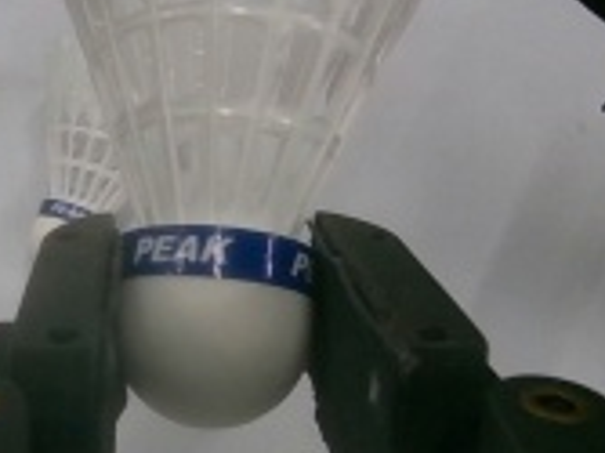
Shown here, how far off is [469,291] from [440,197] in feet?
0.145

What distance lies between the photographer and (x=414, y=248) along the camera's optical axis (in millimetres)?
347

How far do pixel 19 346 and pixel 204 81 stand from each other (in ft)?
0.110

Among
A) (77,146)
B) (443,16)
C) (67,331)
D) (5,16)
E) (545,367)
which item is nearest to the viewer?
(67,331)

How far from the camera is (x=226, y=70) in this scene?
0.272 feet

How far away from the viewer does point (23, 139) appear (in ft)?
0.924

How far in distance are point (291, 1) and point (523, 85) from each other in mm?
363

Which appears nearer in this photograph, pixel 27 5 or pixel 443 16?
pixel 27 5

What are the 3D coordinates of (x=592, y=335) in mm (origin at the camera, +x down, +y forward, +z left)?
(47, 372, -122)

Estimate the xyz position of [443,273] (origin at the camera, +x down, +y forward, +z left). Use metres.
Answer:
(0.020, 0.348, -0.057)

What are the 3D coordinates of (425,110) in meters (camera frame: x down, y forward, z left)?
(-0.054, 0.387, -0.055)

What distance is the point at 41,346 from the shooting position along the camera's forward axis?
0.072 metres

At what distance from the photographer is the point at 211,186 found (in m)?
0.086

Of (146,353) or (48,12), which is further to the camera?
(48,12)

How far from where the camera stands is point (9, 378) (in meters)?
0.072

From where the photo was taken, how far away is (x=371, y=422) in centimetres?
8.2

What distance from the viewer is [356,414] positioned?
85mm

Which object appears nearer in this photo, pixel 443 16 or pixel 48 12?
pixel 48 12

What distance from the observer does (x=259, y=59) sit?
83 mm

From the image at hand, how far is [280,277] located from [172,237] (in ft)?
0.046

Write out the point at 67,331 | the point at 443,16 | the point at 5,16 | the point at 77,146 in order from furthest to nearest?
the point at 443,16 → the point at 5,16 → the point at 77,146 → the point at 67,331

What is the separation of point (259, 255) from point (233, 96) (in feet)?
0.060

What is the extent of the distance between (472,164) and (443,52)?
0.209 feet
